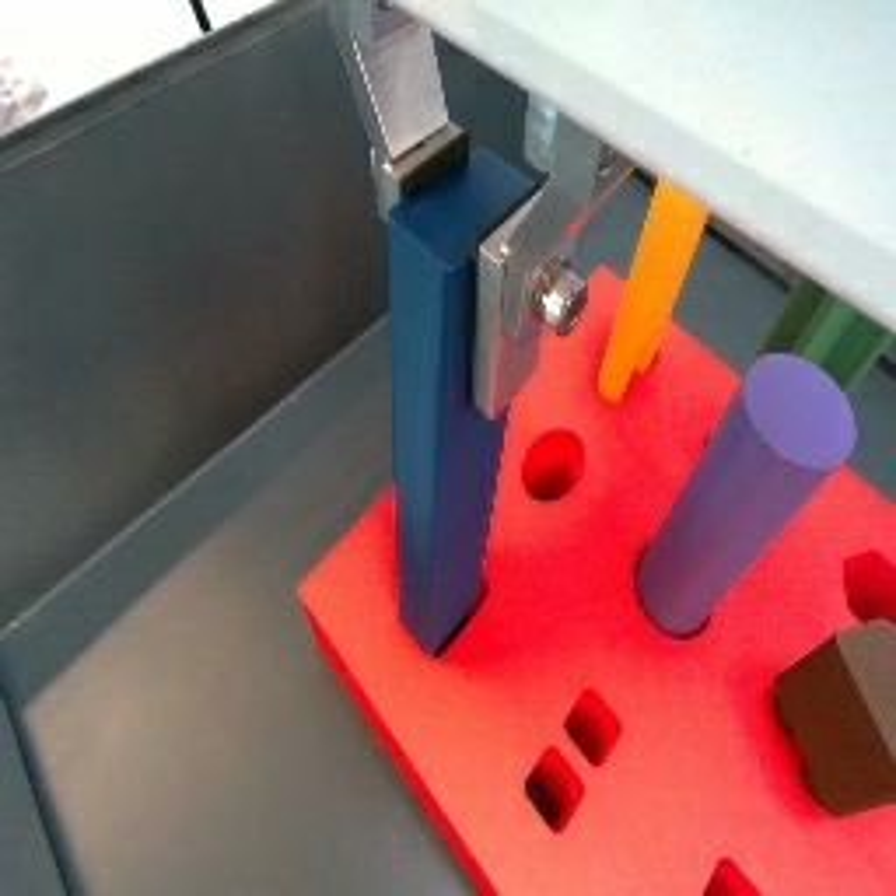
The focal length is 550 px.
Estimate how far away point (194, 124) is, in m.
0.257
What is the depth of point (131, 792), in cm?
24.7
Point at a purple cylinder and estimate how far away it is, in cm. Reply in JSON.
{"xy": [789, 428], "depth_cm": 15.8}
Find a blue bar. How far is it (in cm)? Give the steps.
Pixel: (446, 453)
Edge pixels: (414, 633), (464, 167)
Apparent span = sqrt((464 - 414)^2 + (633 - 167)^2) = 469 px
Actual span: about 14.0 cm
Distance = focal length * actual span / apparent span = 550 * 14.0 / 469 = 16.4 cm
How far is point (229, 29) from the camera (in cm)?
25.6
